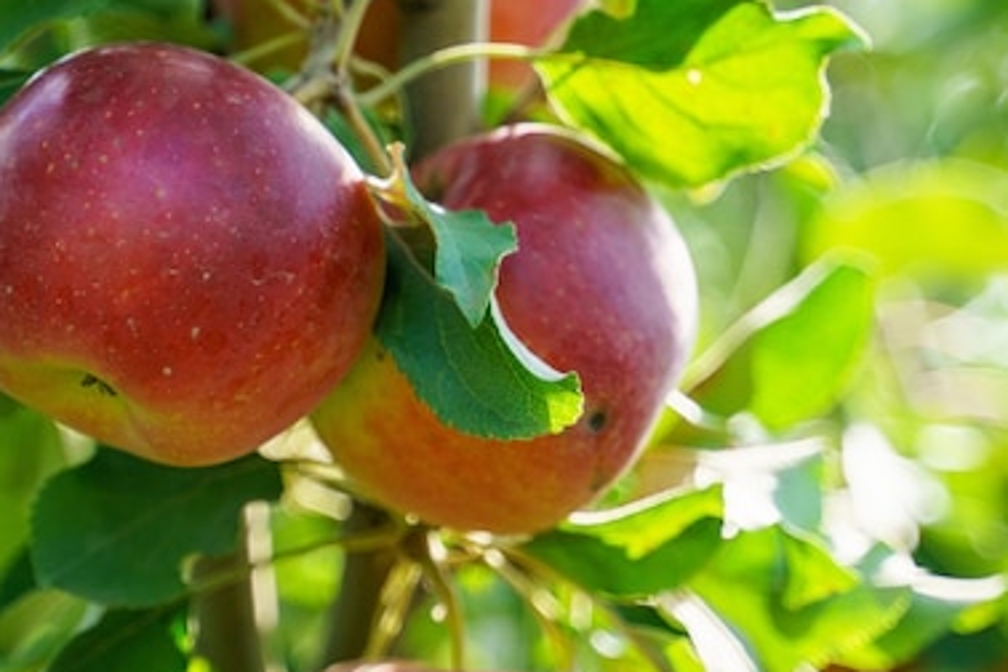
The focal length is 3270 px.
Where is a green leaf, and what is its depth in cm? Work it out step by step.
Position in the image: (697, 76)
Endpoints: (545, 81), (860, 38)
Span in pixels = sqrt((860 - 545)^2 + (81 - 38)^2) = 318 px
True span: about 6.1 cm
Depth = focal length * true span / span in pixels = 3270 * 6.1 / 318 = 62.7 cm
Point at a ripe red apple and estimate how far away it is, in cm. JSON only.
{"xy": [161, 252], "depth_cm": 55.8}
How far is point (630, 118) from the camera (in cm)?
63.6
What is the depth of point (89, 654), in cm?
66.2
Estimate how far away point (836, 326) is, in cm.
73.4
